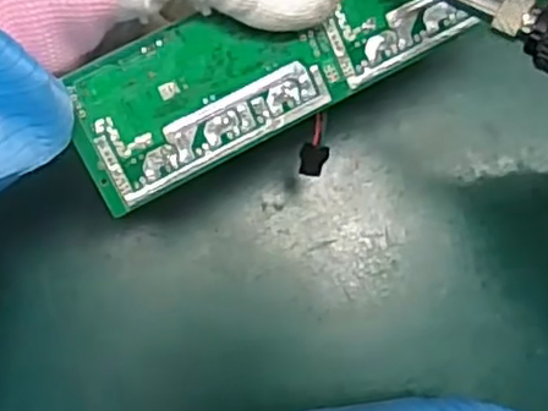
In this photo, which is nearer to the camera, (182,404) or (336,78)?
(336,78)

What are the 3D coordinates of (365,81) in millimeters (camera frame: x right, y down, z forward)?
(30, -41, 260)

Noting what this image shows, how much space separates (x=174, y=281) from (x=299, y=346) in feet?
0.20

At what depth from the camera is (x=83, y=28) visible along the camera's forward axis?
218 millimetres

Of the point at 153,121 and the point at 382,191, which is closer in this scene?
the point at 153,121

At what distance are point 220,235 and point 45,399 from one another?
4.15 inches

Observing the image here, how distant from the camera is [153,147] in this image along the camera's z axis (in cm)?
24.1

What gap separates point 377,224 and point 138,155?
0.14 metres

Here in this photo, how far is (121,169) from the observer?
238 millimetres

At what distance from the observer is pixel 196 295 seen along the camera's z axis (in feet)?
1.10

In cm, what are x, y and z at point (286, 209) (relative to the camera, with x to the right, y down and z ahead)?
(0.5, 0.2, 33.9)

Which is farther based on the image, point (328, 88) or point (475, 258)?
point (475, 258)

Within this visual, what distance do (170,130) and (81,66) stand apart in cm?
3.3

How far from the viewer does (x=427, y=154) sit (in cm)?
34.6

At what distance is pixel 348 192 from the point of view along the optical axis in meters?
0.34

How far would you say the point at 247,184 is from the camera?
13.33 inches

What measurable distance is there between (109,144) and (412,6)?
109 millimetres

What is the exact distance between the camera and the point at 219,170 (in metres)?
0.34

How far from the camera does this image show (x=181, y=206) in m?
0.34

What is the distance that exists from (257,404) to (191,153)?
13.4 cm

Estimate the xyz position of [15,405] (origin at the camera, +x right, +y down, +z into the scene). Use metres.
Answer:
(-0.114, 0.088, 0.325)
